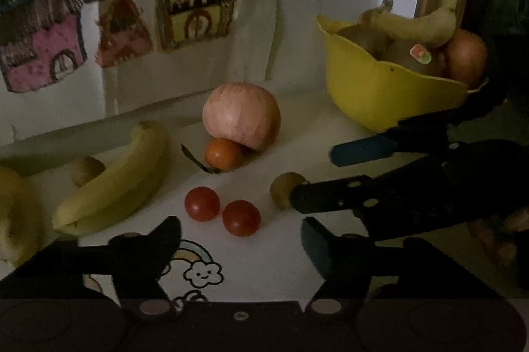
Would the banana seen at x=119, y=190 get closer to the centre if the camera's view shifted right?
no
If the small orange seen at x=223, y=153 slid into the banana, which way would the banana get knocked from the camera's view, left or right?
left
